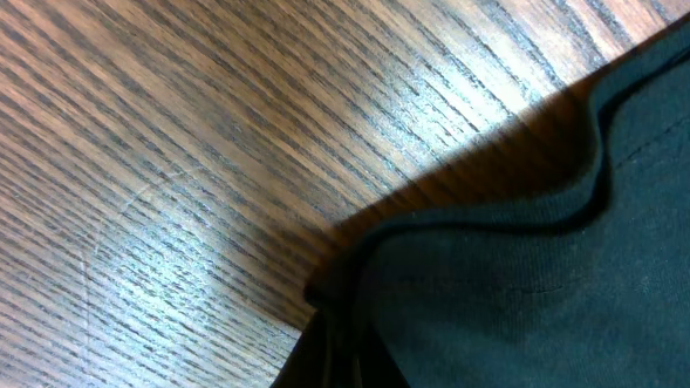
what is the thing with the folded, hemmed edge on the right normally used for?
it looks like a piece of cloth, which is normally used for things like wiping, covering or wearing.
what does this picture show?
a close-up of a dark, bluish cloth with a wavy hemmed edge lying on a shiny wood-grain surface, with dark gripper tips at the bottom edge.
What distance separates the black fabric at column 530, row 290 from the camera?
around 0.091 meters
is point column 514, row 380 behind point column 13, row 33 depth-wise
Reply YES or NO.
YES
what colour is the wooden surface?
brown with darker grain lines
